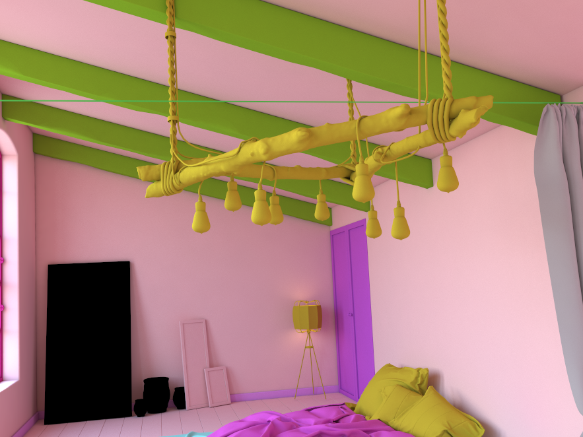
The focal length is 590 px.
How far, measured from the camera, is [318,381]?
30.1 ft

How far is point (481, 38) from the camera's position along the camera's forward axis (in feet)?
11.7

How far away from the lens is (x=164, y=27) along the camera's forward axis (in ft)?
14.1

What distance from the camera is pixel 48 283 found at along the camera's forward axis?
8385 mm

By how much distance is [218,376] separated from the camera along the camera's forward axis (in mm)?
8725

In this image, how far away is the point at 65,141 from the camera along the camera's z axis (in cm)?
866

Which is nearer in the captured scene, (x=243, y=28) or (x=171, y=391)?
(x=243, y=28)

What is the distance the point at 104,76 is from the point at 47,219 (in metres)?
3.95

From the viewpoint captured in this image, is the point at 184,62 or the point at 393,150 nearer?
the point at 393,150

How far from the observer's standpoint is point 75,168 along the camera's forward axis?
345 inches

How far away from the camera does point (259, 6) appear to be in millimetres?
3647

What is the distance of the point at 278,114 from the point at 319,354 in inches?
190

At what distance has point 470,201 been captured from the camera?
5271 mm

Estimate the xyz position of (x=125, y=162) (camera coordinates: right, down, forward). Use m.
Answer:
(-2.50, -0.84, 8.81)

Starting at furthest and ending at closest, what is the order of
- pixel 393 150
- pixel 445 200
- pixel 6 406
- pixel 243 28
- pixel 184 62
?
pixel 6 406 → pixel 445 200 → pixel 184 62 → pixel 243 28 → pixel 393 150

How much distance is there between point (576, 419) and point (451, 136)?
249 centimetres

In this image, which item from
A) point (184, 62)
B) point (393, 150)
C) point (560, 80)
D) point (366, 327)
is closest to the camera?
point (393, 150)

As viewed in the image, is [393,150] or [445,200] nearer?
[393,150]

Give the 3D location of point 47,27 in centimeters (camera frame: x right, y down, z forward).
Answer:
(-197, -154, 474)

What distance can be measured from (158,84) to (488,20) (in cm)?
317

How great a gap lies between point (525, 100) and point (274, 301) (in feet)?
19.4

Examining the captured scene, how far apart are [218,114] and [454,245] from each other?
2559mm

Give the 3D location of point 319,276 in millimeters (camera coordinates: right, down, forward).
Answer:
(446, 941, 9396)
